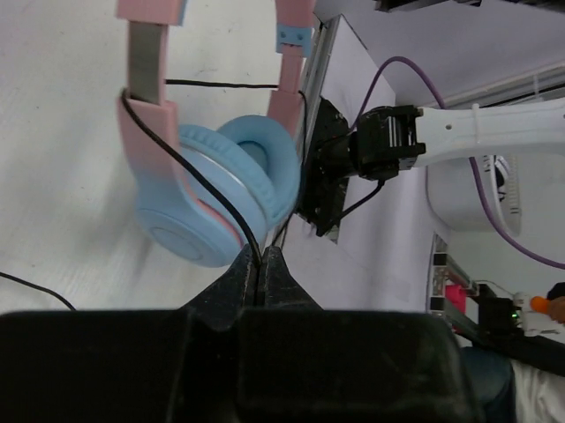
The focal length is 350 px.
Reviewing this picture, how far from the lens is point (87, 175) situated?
0.290 meters

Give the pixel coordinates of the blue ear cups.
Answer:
(225, 185)

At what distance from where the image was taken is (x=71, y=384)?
0.031 meters

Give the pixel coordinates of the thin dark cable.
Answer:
[190, 171]

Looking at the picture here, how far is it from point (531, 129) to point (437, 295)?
47.4 cm

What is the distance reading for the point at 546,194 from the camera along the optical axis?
107.4cm

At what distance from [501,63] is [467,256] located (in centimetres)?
71.0

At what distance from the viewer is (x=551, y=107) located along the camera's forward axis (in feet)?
1.267

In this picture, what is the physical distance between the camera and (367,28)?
0.629 m

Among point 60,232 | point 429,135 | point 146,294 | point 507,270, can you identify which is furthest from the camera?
point 507,270

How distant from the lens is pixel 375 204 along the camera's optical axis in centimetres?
65.3

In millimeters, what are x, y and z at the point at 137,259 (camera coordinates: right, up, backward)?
(-126, -41, -314)

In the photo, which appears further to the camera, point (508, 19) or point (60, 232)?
point (508, 19)

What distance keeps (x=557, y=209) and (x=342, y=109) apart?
88.6 cm

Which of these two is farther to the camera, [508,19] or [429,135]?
[508,19]

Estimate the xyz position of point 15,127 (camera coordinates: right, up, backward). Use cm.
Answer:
(-19.5, 6.6, -25.7)

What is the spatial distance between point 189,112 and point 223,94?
5.8 cm

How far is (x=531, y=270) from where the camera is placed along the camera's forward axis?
1.064 meters

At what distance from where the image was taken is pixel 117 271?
11.83 inches
